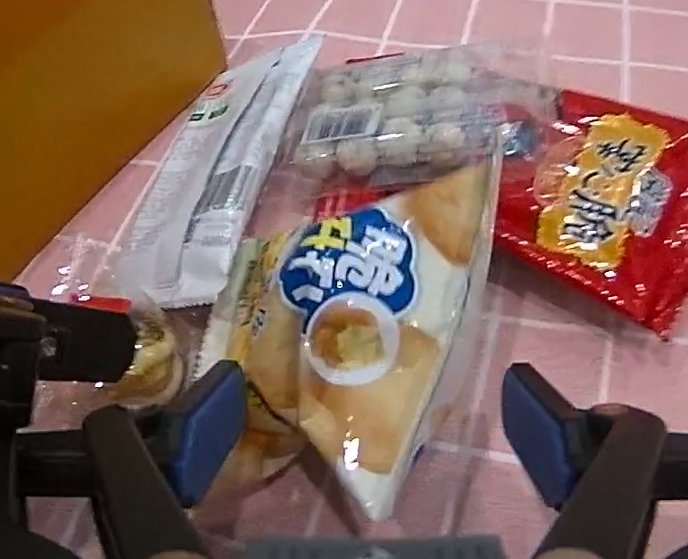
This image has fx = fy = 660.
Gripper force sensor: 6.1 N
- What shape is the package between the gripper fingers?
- Roughly triangular
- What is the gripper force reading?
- The gripper force reading is 6.1 N.
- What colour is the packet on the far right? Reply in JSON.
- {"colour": "red"}
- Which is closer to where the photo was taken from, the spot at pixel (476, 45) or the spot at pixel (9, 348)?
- the spot at pixel (9, 348)
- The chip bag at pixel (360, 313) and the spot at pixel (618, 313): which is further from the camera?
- the spot at pixel (618, 313)
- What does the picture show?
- A gripper is positioned over several packaged snacks lying on a pink surface with a white grid pattern.
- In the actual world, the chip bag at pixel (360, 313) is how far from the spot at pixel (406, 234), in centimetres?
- roughly 2.1 centimetres
